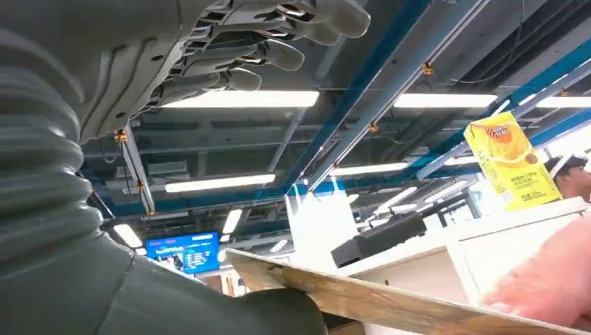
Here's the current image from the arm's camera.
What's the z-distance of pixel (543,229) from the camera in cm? 31.6cm from the camera.
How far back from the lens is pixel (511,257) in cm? Its depth is about 29.6cm.
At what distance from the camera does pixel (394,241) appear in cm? 50.0cm from the camera.
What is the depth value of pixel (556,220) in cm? The camera is 32.4cm from pixel (556,220).
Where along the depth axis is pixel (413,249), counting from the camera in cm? Roughly 35.3cm.
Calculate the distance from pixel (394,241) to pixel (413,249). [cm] roughly 15.1cm
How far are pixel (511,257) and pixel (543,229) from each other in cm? Approximately 5.7cm.
